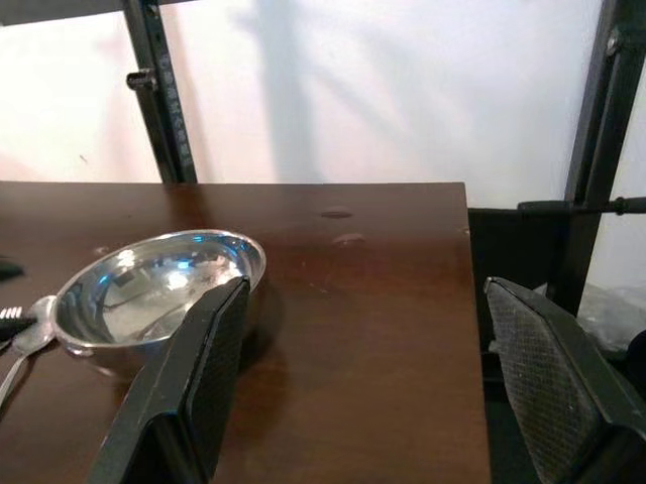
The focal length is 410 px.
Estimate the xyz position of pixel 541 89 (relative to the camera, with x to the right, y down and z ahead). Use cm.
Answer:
(38.8, -26.1, 72.3)

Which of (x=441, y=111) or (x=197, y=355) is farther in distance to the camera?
(x=441, y=111)

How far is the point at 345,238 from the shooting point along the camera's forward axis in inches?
18.32

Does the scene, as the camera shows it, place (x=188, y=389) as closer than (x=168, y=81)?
Yes

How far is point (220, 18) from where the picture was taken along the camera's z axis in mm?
792

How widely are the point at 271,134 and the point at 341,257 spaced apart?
529 millimetres

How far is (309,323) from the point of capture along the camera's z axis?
1.094 feet

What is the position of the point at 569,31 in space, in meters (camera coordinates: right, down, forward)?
(0.409, -0.339, 0.675)

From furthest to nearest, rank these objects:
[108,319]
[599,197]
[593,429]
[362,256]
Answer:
[599,197], [362,256], [108,319], [593,429]

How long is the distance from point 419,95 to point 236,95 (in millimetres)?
372

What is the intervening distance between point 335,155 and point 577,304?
0.564m

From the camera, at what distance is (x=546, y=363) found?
0.261ft

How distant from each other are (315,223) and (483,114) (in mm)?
450

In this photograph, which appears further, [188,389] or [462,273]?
[462,273]

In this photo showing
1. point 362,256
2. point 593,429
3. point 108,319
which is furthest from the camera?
point 362,256

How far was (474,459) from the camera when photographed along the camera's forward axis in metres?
0.216

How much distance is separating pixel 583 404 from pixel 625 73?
707 mm

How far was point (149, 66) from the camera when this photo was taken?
78.0cm

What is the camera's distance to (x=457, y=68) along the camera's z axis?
737mm

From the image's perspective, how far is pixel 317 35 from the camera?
2.531ft

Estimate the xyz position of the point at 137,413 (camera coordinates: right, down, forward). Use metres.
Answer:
(-0.030, 0.029, 0.066)

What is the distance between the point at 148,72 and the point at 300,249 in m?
0.544

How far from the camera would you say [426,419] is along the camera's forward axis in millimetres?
241
